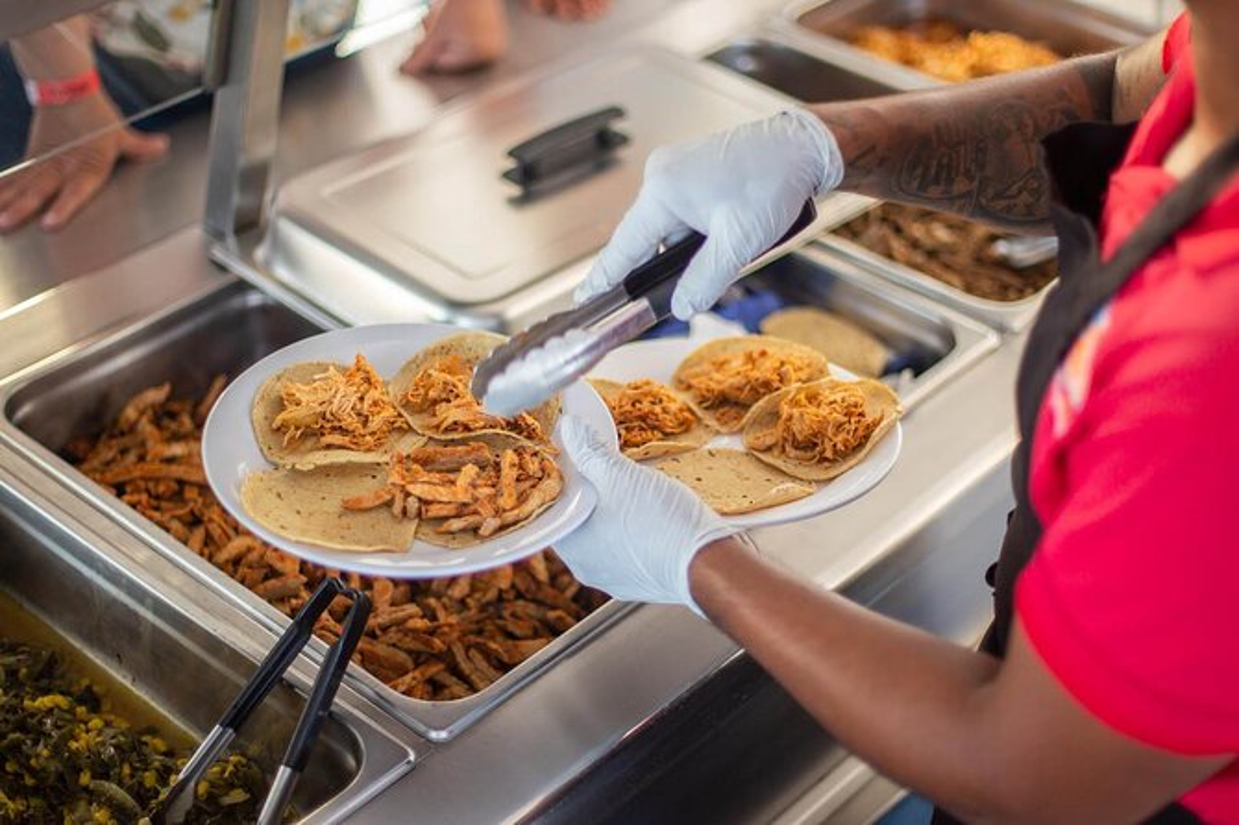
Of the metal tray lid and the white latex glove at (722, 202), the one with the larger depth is the metal tray lid.
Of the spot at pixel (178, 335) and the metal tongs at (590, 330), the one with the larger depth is the spot at pixel (178, 335).
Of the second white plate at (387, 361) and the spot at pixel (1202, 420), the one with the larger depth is the second white plate at (387, 361).
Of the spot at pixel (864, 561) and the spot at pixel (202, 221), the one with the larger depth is the spot at pixel (202, 221).
